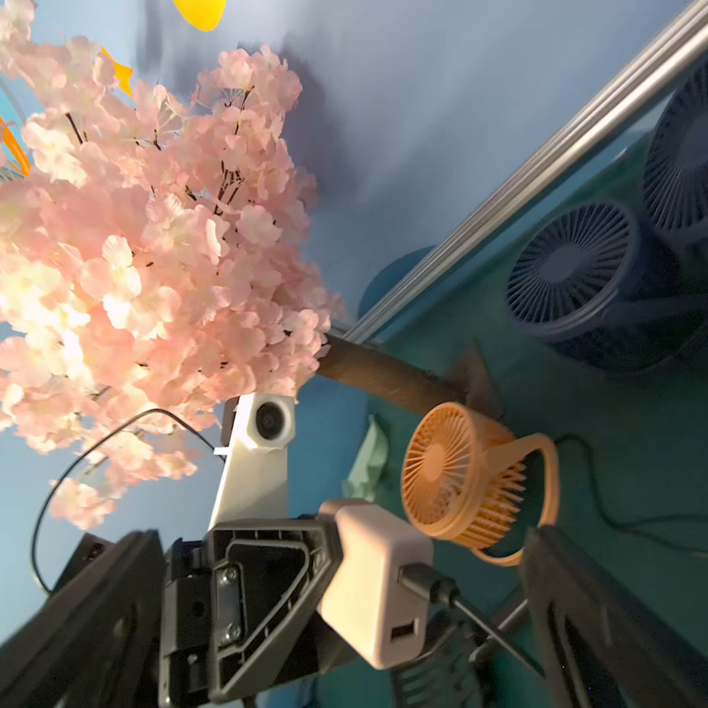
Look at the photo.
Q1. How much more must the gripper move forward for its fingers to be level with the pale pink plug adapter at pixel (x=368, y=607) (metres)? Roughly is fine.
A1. ~0.02 metres

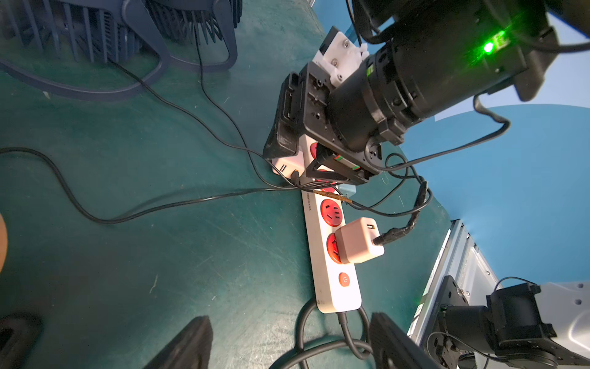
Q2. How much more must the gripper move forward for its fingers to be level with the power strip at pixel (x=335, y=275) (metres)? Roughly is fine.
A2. ~0.11 metres

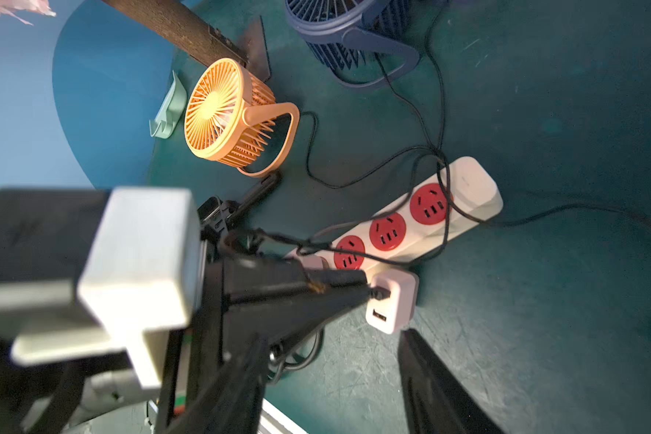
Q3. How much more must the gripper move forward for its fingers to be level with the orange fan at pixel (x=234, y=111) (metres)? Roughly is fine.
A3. ~0.27 metres

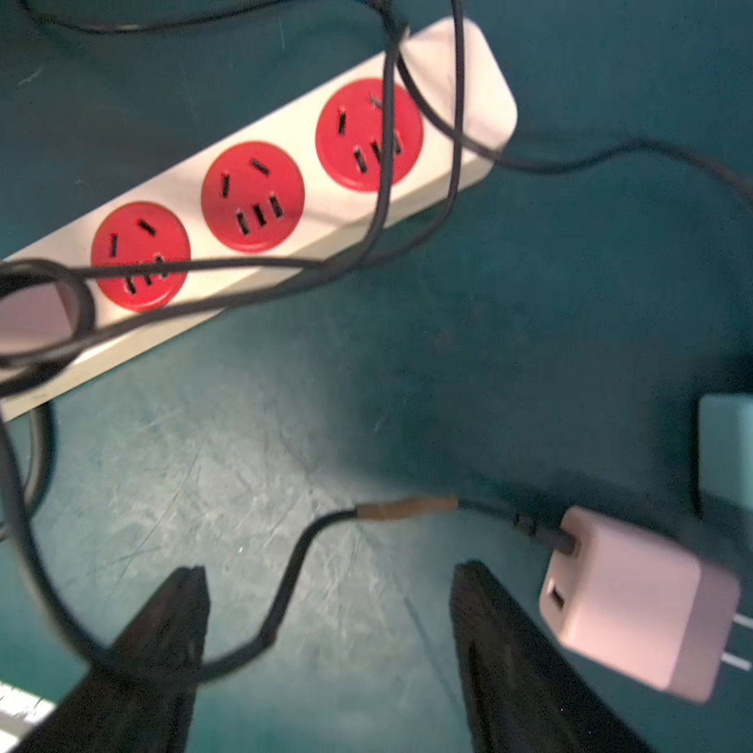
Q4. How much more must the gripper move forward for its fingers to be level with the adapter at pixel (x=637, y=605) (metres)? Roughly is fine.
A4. ~0.03 metres

